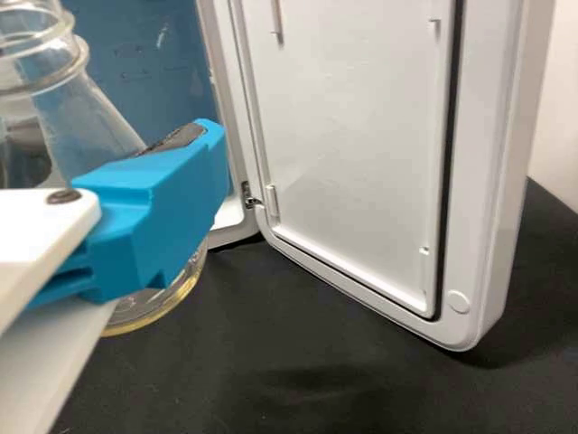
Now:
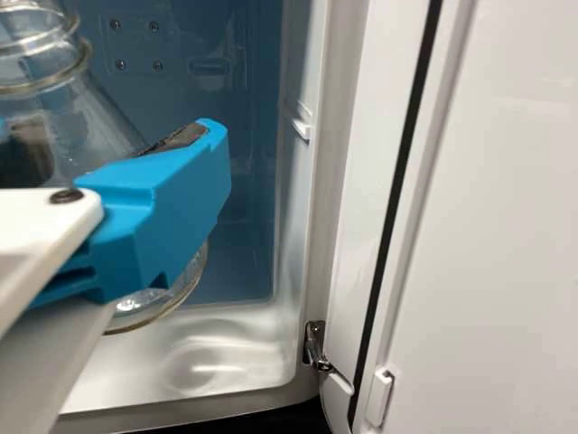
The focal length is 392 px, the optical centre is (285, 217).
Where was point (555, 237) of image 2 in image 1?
[282, 90]
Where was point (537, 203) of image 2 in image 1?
[275, 80]
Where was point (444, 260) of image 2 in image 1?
[267, 118]
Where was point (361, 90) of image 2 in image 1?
[223, 56]
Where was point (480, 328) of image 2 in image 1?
[283, 140]
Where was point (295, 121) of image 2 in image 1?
[209, 79]
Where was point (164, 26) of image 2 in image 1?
[144, 49]
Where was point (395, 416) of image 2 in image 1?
[280, 207]
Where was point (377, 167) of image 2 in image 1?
[237, 87]
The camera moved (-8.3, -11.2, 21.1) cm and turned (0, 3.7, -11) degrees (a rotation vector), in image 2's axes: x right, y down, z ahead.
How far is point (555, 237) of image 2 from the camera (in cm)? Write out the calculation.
Match in image 1: (282, 90)
Lens distortion: small
With the camera's turn undone = (282, 90) rotated by (0, -3.7, 11) degrees = (281, 89)
Shift in x = 281 - 555 = -274 px
Pixels from centre = 281 - 285 = -4 px
Depth = (focal length * move right - pixels from centre * move ahead) / shift = (392 * (-8.3) - (-4) * 21.1) / (-274) = (-3253.6 - (-84.4)) / (-274) = -3169.2 / (-274) = 11.6 cm
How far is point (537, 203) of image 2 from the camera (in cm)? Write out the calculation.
Match in image 1: (275, 80)
Lens distortion: small
With the camera's turn undone = (275, 80) rotated by (0, -3.7, 11) degrees = (276, 78)
Shift in x = 276 - 537 = -261 px
Pixels from centre = 276 - 285 = -9 px
Depth = (focal length * move right - pixels from centre * move ahead) / shift = (392 * (-8.3) - (-9) * 21.1) / (-261) = (-3253.6 - (-189.9)) / (-261) = -3063.7 / (-261) = 11.7 cm
